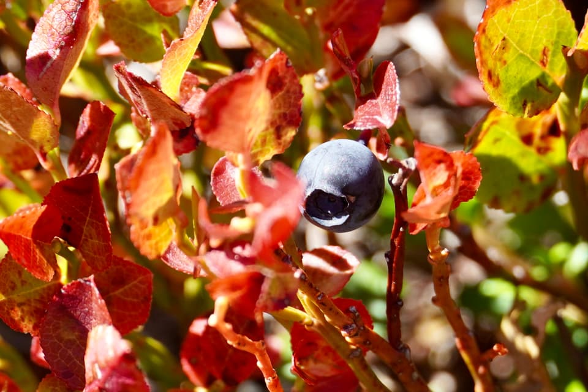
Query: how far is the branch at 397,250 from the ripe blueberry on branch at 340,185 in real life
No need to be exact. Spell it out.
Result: Eight millimetres.
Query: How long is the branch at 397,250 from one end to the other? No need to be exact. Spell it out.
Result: Sixteen millimetres.
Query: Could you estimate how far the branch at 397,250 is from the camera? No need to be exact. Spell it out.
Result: Ninety-four millimetres.
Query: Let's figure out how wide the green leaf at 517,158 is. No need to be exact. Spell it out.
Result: Ten millimetres.
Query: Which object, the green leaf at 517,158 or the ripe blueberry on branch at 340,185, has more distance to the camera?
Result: The green leaf.
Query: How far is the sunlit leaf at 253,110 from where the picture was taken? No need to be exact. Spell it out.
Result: Seventy-eight millimetres.
